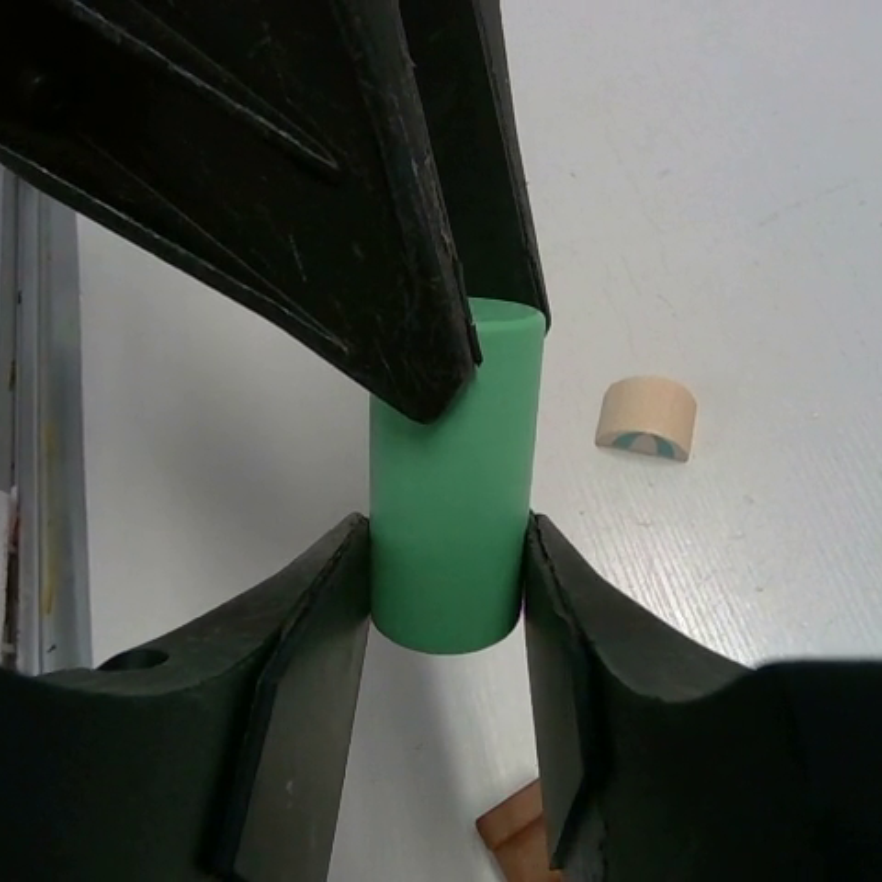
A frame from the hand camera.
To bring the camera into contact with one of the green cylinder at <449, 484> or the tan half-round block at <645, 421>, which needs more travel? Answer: the tan half-round block
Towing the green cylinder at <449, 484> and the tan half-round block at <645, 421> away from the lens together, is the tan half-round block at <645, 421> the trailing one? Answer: no
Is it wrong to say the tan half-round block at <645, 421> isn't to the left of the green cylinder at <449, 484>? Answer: no
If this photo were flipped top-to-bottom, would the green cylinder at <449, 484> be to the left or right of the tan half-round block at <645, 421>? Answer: left
